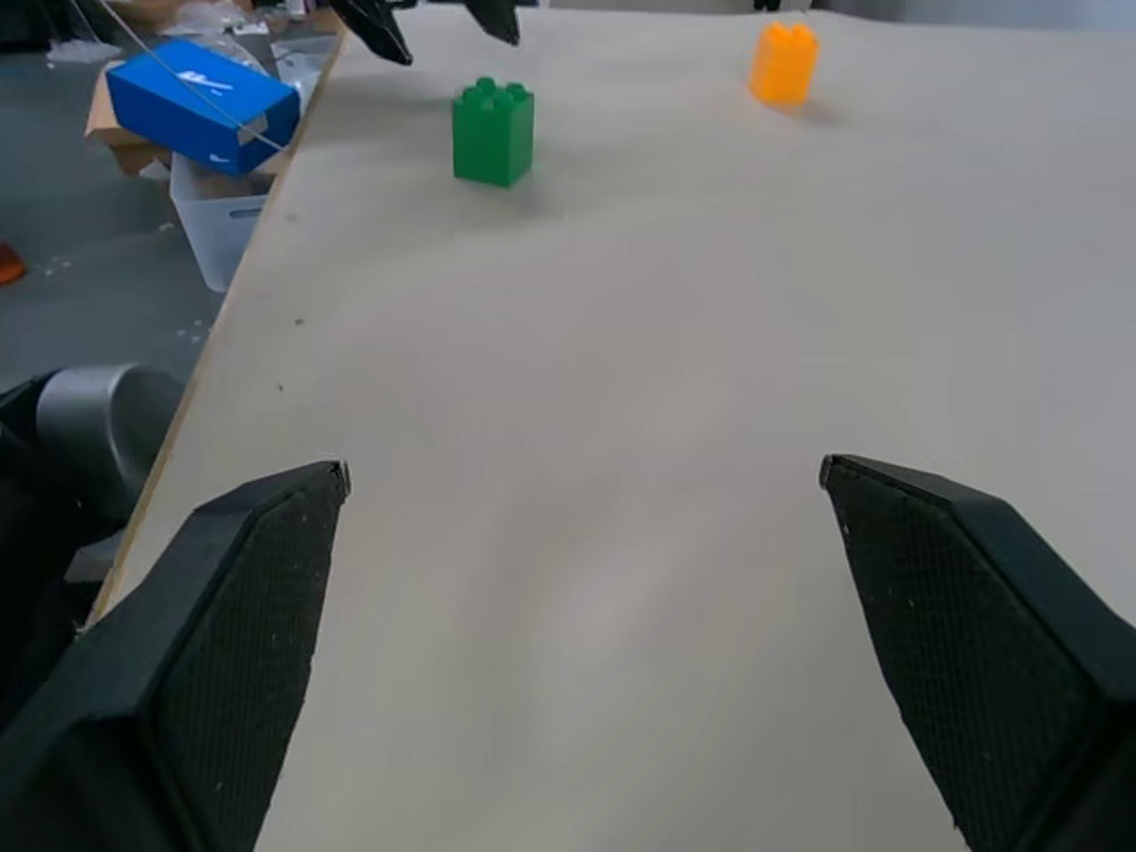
the green cube at (492, 130) width, estimated (mm)	39
